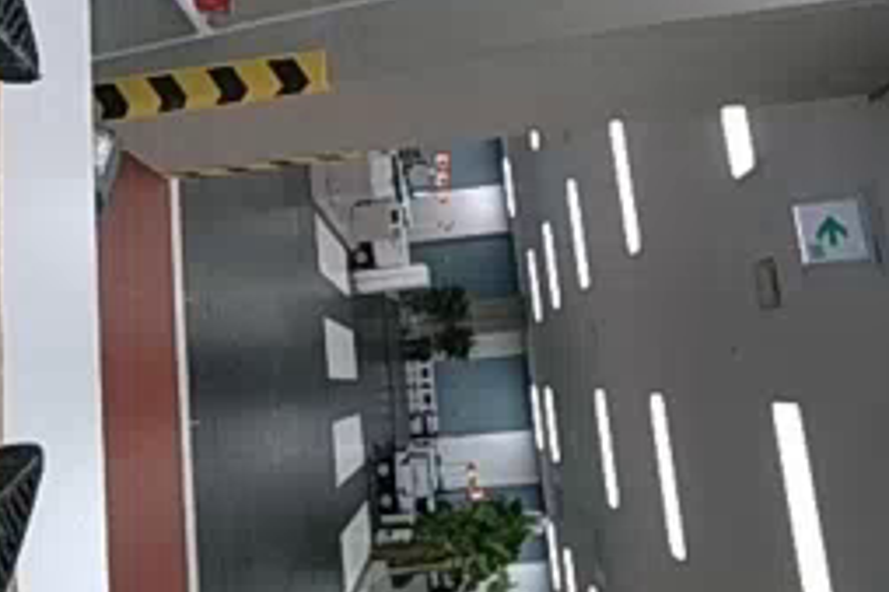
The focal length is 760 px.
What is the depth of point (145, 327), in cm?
296.0
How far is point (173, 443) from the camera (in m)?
3.122
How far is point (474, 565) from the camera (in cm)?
828.0
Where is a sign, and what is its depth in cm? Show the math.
Pixel: (834, 236)
Endpoints: (799, 236), (865, 228)
Size in pixels = √((865 - 799)² + (236 - 228)²) = 66 px
Physical size ≈ 23.2 cm
Depth = focal length × physical size / size in pixels = 760 × 23.2 / 66 = 267.2 cm
